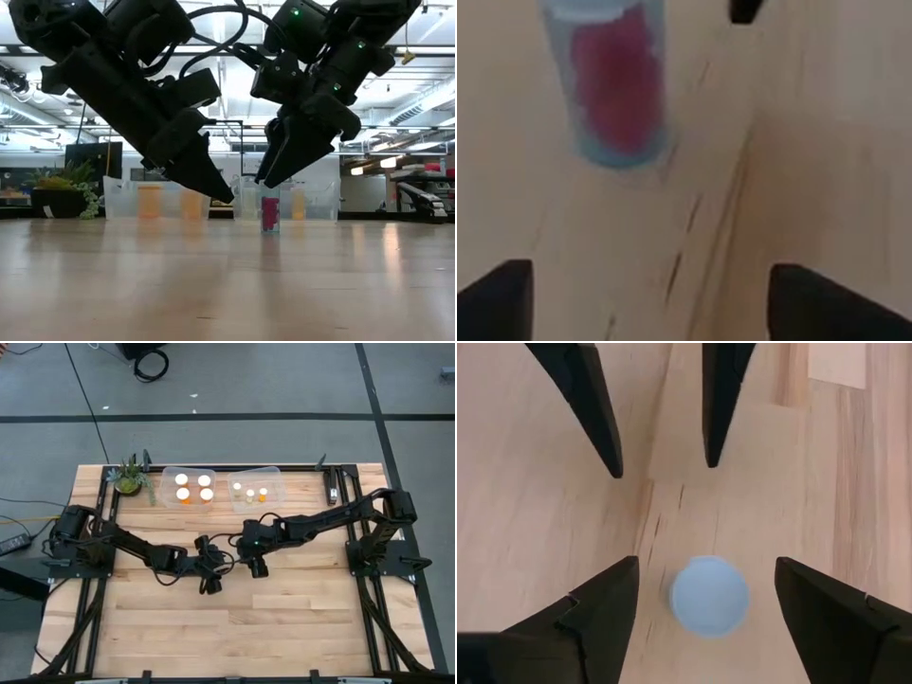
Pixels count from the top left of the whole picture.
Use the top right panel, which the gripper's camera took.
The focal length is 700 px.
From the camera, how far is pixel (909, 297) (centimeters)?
15.3 centimeters

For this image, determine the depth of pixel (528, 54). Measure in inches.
7.3 inches

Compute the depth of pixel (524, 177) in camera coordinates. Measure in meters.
0.166 meters

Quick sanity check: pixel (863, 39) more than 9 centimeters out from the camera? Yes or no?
yes

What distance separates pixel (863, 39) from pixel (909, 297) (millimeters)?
69 millimeters

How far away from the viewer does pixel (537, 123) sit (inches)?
6.8 inches

